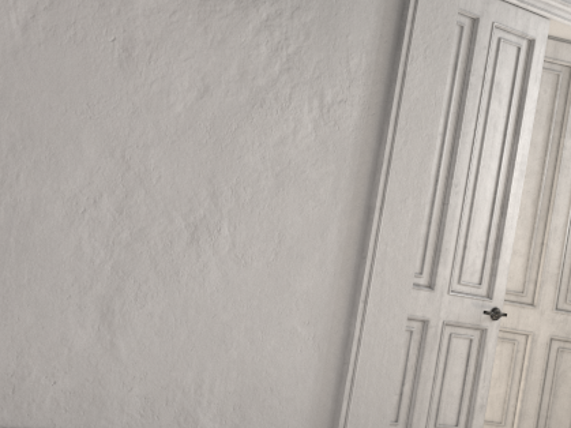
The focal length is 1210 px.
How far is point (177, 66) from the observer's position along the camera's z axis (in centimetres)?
583

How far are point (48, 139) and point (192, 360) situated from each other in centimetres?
132

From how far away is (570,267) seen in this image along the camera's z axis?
309 inches

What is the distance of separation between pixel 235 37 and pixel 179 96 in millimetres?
434

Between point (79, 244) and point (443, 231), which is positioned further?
point (443, 231)

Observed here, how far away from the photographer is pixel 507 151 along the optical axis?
725 cm

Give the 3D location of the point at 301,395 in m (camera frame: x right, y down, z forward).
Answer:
(0.09, 0.97, 6.40)

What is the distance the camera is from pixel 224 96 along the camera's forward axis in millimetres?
5988

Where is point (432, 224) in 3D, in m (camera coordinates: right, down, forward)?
(0.85, 0.06, 6.91)

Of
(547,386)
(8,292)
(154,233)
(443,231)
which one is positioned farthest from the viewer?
(547,386)

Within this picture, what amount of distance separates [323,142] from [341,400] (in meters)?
1.39

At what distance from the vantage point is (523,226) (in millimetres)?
7788

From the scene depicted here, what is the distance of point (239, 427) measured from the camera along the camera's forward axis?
6170 mm

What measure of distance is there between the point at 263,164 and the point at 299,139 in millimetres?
254

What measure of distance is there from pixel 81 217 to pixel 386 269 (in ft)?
6.17

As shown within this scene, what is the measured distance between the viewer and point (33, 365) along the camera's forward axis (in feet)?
18.0

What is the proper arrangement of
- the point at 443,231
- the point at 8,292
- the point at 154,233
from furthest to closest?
the point at 443,231
the point at 154,233
the point at 8,292

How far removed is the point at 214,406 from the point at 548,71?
10.8 ft

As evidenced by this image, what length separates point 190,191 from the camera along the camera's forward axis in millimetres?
5911

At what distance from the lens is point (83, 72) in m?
5.54

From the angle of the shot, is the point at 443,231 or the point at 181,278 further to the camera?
the point at 443,231

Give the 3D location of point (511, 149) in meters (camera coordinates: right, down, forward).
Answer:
(1.37, -0.39, 7.26)

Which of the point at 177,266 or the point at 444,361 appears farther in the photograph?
the point at 444,361
